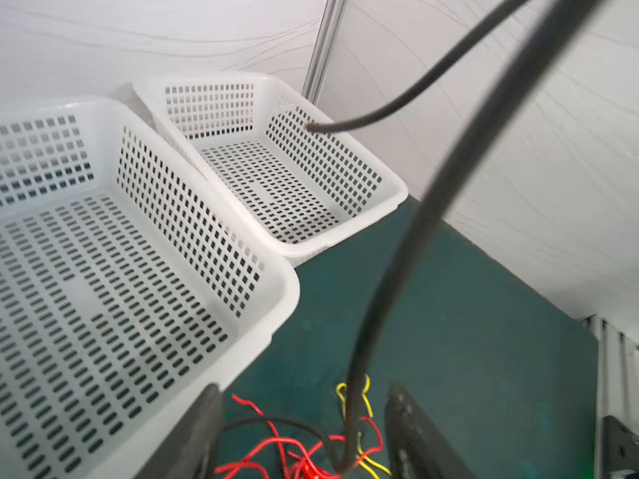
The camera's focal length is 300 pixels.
In terms of distance from the camera, does the surface at (83, 144) exceed the surface at (325, 213)? Answer yes or no.
No
Depth reading at the surface at (443, 272) (meters)? No need to be exact.
Looking through the camera, the surface at (443, 272) is about 0.51 m away.
For this photo, is the surface at (341, 279) or the surface at (129, 298) closer to the camera?
Between the surface at (341, 279) and the surface at (129, 298), the lens is nearest to the surface at (129, 298).
